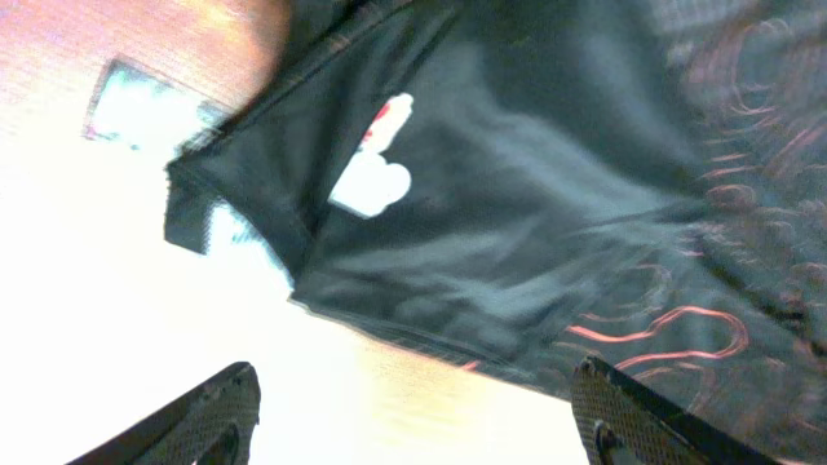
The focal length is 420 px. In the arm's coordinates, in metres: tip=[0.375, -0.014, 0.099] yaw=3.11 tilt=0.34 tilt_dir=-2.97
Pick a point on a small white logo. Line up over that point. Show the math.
Small white logo: at (371, 186)
Going straight down, the gripper lands at: (336, 219)
Gap right in the image ≈ 0.017 m
Gap up in the image ≈ 0.014 m
Image right, in the arm's axes = (cos(yaw), sin(yaw)) = (cos(3.11), sin(3.11)) = (-1.000, 0.032)
Image up, in the arm's axes = (-sin(yaw), cos(yaw)) = (-0.032, -1.000)
Move = gap right × image right + gap up × image up = 0.017 × (-1.000, 0.032) + 0.014 × (-0.032, -1.000) = (-0.017, -0.013) m
Goal = tip + move = (0.375, -0.014) + (-0.017, -0.013) = (0.358, -0.027) m
Length of the move = √((-0.017)² + (-0.013)²) = 0.021 m
Lined up before the move (within 0.02 m)? 0.021 ≥ 0.02, so no
